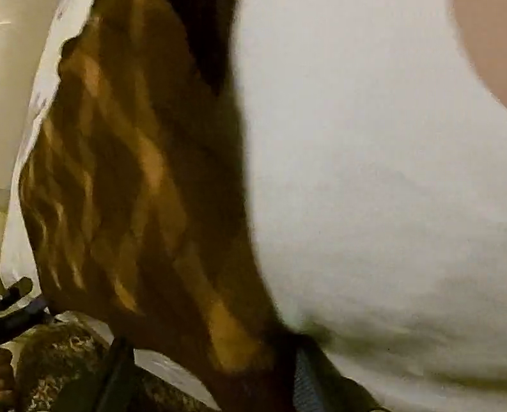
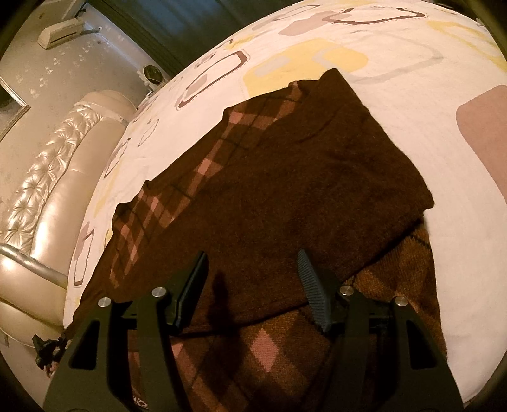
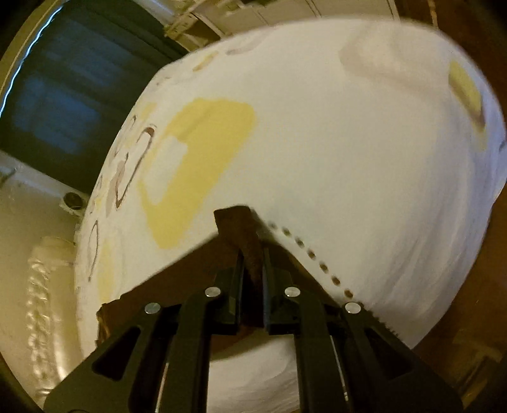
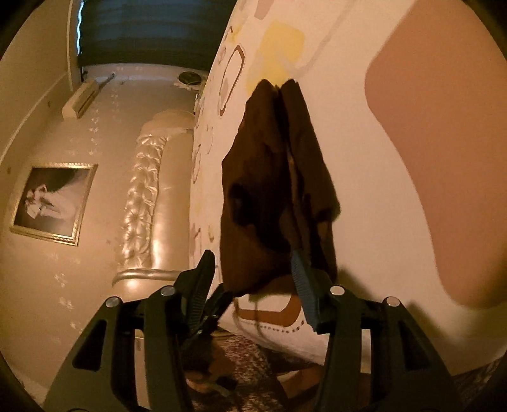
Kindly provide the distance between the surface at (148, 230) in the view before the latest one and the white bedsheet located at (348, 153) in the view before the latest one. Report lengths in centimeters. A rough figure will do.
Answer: 25 centimetres or so.
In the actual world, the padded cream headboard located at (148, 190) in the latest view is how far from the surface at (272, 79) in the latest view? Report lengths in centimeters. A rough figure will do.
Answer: roughly 137 centimetres
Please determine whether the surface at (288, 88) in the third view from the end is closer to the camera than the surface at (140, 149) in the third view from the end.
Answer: yes
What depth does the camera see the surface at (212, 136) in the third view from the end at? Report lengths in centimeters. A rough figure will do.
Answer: Estimated at 24 centimetres.
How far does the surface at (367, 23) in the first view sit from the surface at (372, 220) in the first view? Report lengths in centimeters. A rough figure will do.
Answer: It's about 5 centimetres.
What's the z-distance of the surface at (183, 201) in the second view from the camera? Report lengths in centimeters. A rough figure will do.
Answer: Depth: 21 centimetres.
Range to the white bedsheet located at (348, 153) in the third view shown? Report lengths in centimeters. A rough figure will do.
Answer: I'd say 11 centimetres.
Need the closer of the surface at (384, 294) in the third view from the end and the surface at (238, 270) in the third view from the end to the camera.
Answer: The surface at (384, 294) in the third view from the end, it seems.
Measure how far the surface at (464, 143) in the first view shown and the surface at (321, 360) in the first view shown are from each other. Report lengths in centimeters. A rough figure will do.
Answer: About 7 centimetres apart.
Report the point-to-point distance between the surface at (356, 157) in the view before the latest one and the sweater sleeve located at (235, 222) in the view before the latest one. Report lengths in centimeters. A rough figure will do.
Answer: The distance is about 9 centimetres.
